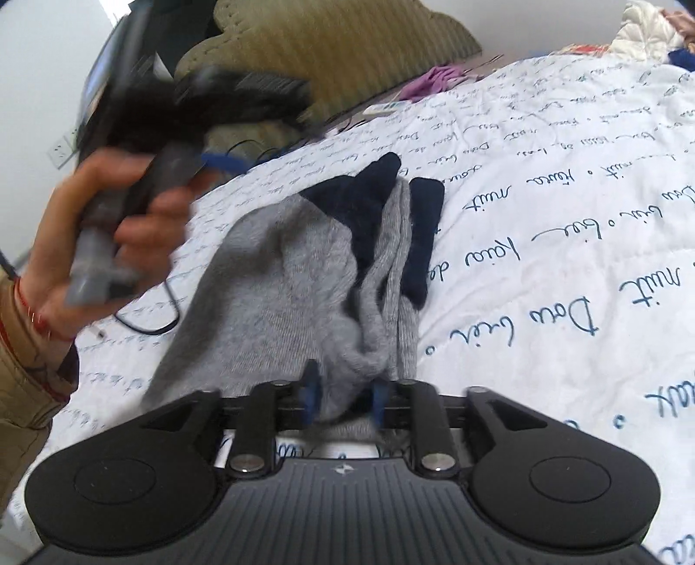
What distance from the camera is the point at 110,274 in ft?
0.516

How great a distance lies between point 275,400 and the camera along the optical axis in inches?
3.40

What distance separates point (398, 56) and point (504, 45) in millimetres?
828

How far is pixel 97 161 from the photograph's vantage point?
0.139m

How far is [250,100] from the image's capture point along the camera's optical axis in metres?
0.165

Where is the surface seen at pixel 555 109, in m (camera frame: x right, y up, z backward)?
(0.274, 0.235, -0.306)

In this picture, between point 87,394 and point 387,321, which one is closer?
point 387,321

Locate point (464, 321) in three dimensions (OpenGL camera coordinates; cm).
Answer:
(6.8, -1.7, -17.3)

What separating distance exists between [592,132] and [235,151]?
3.595 ft

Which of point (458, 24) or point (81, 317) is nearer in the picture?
point (81, 317)

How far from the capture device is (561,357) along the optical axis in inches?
4.90

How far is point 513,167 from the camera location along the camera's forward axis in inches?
10.03

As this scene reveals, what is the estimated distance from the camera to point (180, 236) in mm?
193

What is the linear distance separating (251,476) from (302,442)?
3.68 inches

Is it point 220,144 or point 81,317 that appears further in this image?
point 220,144

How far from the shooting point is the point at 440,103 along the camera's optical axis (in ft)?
1.705

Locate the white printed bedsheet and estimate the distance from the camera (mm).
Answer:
(543, 217), 195 mm

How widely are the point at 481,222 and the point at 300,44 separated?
125.8 centimetres
